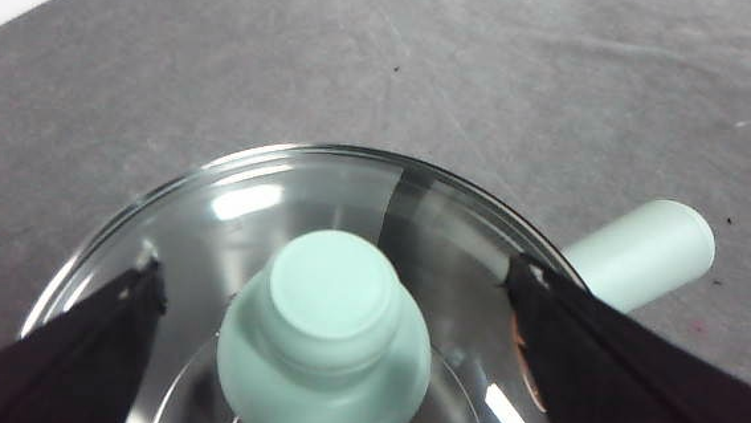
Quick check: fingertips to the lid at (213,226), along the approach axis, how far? 6.5 centimeters.
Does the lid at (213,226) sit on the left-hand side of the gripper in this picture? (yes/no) Yes.
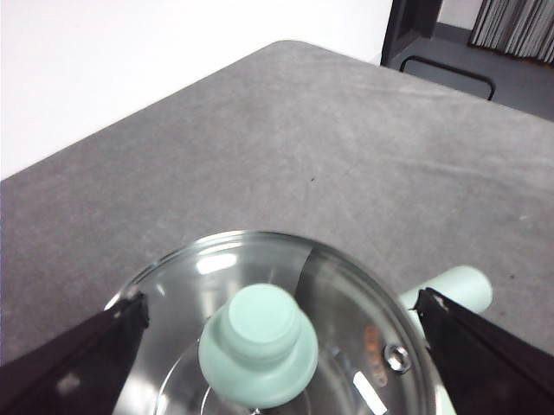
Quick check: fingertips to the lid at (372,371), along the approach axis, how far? 4.0 centimeters.
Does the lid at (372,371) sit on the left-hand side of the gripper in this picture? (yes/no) No.
